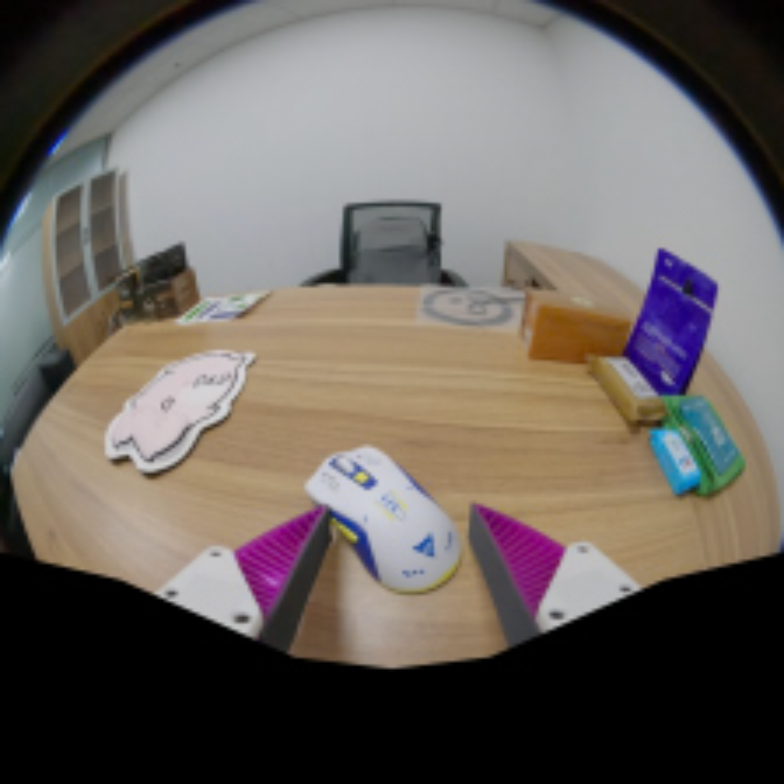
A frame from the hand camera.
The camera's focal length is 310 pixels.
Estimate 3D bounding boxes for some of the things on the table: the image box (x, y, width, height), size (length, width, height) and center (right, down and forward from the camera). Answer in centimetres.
- white computer mouse: [304, 448, 158, 144]; [11.1, 5.7, 3.5]; [-0.6, 8.2, 18.6] cm

